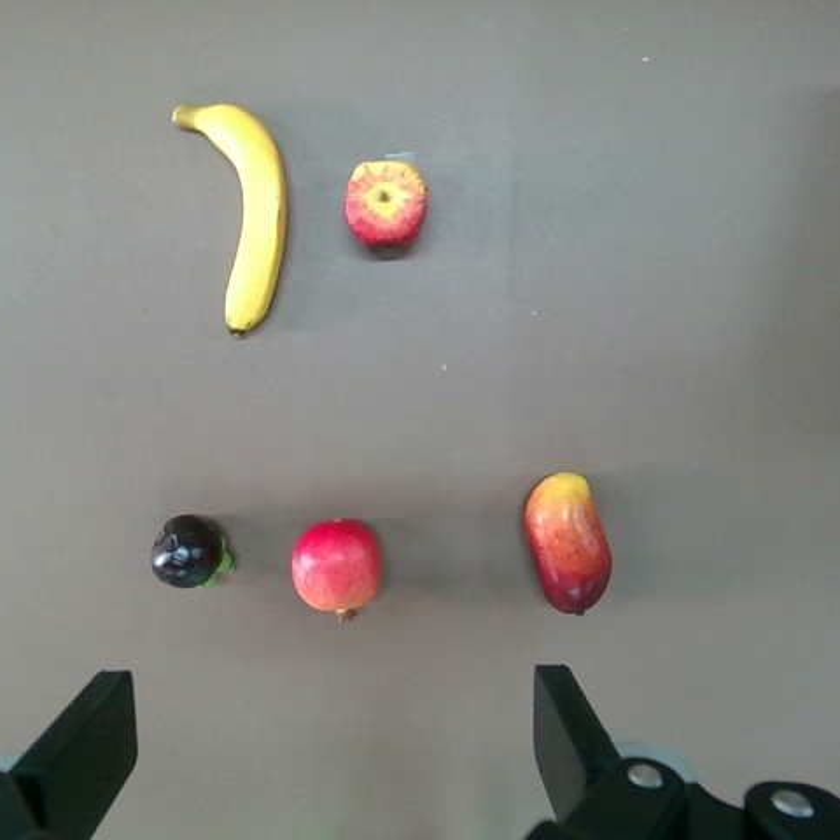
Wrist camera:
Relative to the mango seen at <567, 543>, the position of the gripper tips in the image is lower.
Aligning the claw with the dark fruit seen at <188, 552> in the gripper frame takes 15.3 centimetres to the left and 7.7 centimetres down.
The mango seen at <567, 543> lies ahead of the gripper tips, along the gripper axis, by 38.8 centimetres.
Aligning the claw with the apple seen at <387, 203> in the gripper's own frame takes 1.4 centimetres to the right and 20.0 centimetres up.
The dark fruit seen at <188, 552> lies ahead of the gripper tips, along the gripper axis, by 39.8 centimetres.
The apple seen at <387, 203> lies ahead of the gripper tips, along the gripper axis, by 36.8 centimetres.
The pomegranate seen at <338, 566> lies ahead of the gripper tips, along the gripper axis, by 38.3 centimetres.
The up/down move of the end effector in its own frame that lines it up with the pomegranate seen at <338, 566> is 8.5 centimetres down.
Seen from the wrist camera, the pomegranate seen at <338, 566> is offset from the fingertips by 2.6 centimetres to the left.
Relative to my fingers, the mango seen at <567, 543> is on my right.
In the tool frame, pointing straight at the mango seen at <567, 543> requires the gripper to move down.
